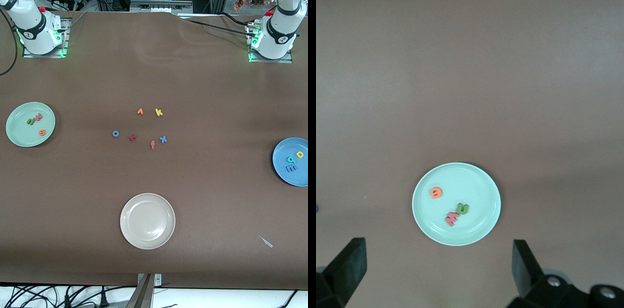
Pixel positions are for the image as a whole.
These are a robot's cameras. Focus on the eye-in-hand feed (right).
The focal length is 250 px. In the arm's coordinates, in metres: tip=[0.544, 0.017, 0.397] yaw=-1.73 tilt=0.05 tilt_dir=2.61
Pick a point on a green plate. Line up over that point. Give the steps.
Green plate: pixel (476, 185)
Going straight down, the gripper lands at: (454, 151)
Offset right in the picture ≈ 0.048 m
Offset up in the picture ≈ -0.076 m
Picture right, in the arm's axes = (cos(yaw), sin(yaw)) = (cos(-1.73), sin(-1.73)) = (-0.159, -0.987)
Picture up, in the arm's axes = (-sin(yaw), cos(yaw)) = (0.987, -0.159)
Move = offset right × picture right + offset up × picture up = 0.048 × (-0.159, -0.987) + (-0.076) × (0.987, -0.159) = (-0.083, -0.035) m
Target = tip + move = (0.544, 0.017) + (-0.083, -0.035) = (0.461, -0.018) m
Length of the move = √((-0.083)² + (-0.035)²) = 0.090 m
Lined up before the move (within 0.02 m)? 0.090 ≥ 0.02, so no
